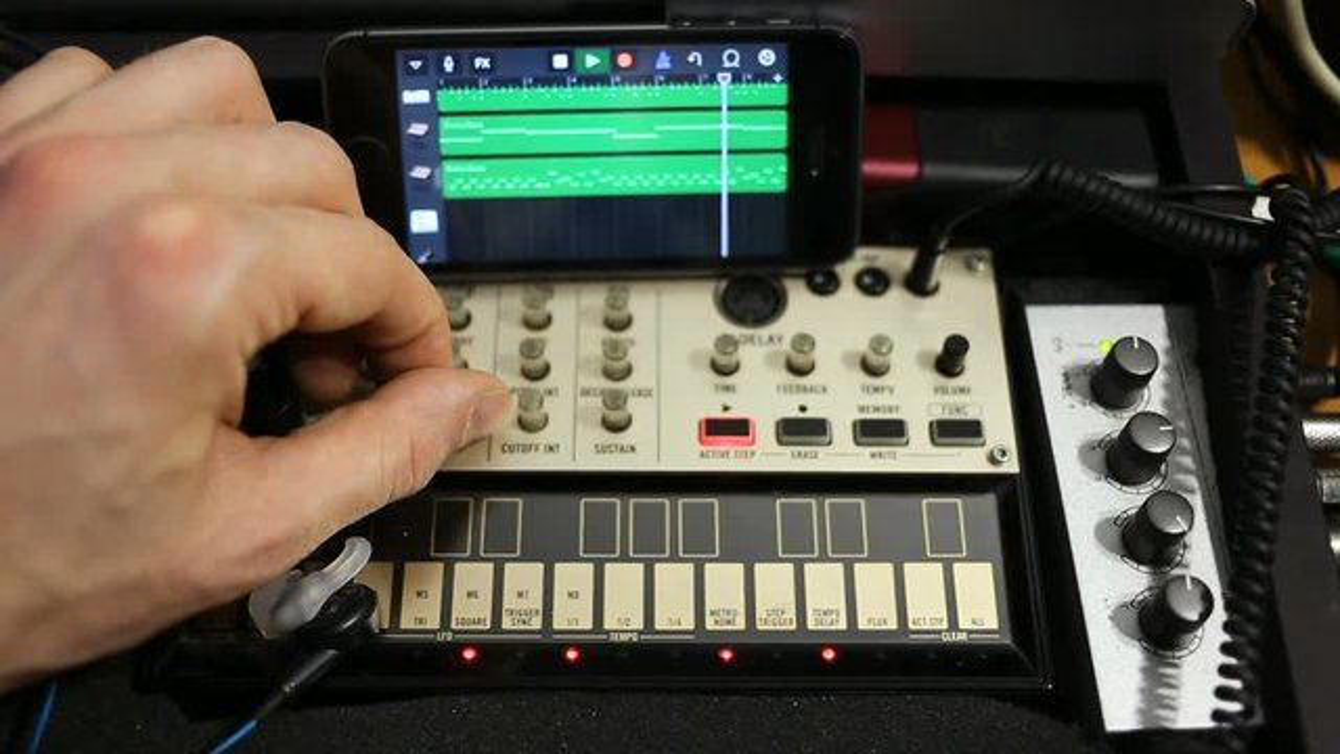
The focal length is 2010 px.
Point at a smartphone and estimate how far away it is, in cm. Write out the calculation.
Position in the image: (604, 145)
Endpoints: (331, 132), (855, 153)
Apparent size = √((855 − 331)² + (153 − 132)²) = 524 px
Physical size ≈ 12.3 cm
Depth = focal length × physical size ÷ apparent size = 2010 × 12.3 ÷ 524 = 47.2 cm
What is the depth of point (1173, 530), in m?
0.438
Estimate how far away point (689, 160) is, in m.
0.473
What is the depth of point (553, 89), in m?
0.467
